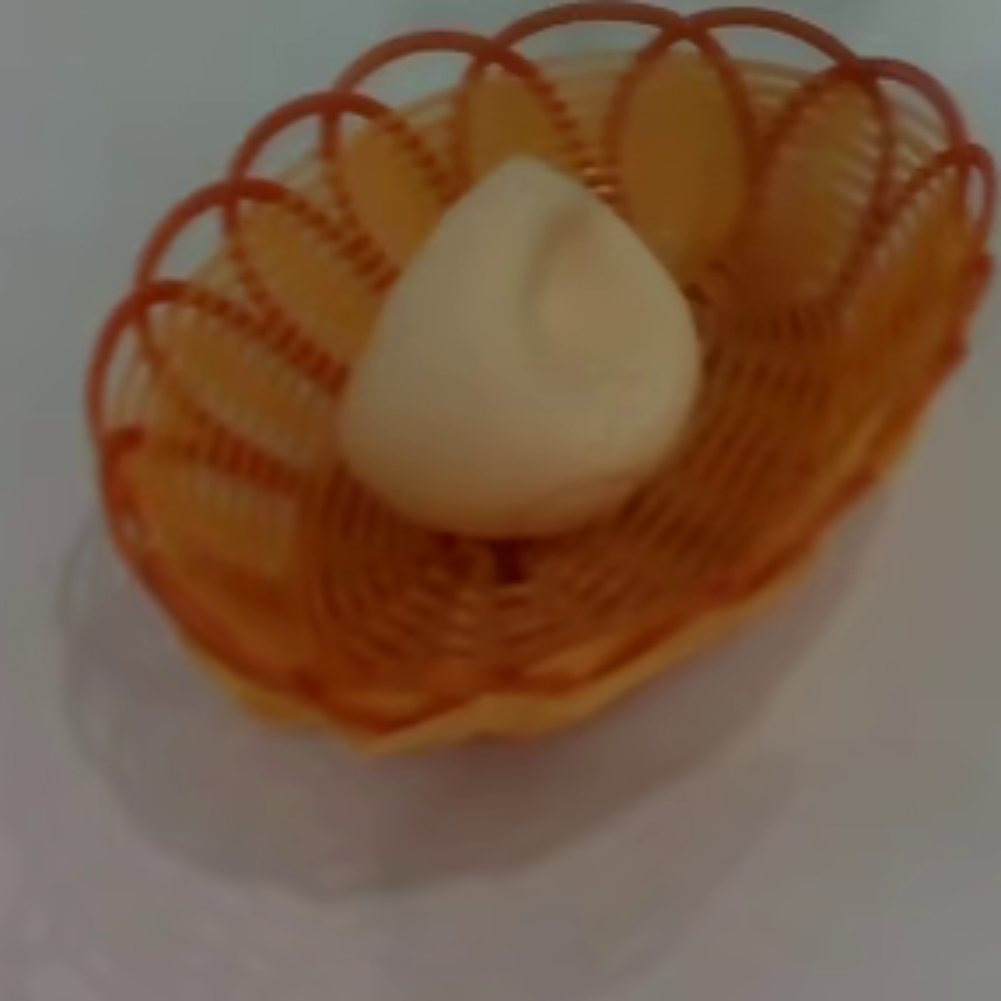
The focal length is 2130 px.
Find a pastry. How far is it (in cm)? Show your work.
Location: (526, 362)
Edges: (389, 503), (646, 245)
Apparent span = √((646 − 389)² + (503 − 245)²) = 364 px
Real span ≈ 6.0 cm
Distance from the camera = focal length × real span / apparent span = 2130 × 6.0 / 364 = 35.1 cm
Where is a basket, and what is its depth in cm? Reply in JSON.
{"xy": [236, 628], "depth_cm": 30.4}
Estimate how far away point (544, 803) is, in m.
0.326
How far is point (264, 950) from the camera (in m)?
0.306
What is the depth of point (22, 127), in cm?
47.3
